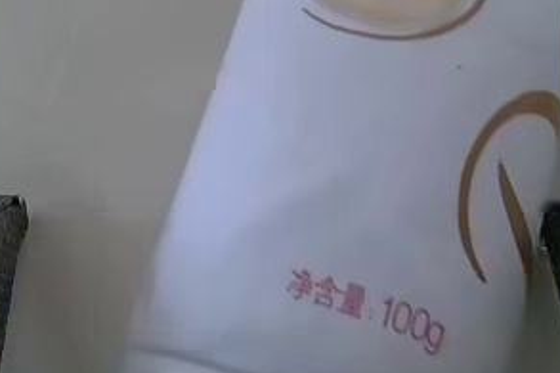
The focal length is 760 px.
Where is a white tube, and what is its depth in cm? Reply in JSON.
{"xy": [327, 316], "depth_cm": 7.7}
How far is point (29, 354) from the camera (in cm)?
9.7
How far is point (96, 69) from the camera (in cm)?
11.3
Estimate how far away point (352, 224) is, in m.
0.080
